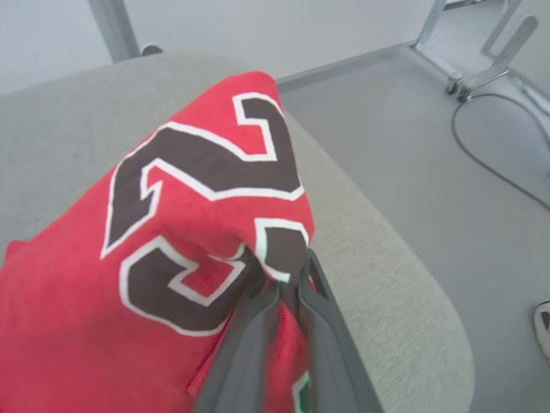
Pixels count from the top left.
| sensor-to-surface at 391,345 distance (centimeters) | 21 |
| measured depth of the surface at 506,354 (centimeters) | 51 |
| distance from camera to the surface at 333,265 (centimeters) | 23 |
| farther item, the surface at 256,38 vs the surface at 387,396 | surface at 256,38 |
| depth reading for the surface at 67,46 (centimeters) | 43 |
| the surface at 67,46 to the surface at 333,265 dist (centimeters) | 51 |
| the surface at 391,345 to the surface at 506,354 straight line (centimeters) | 50 |
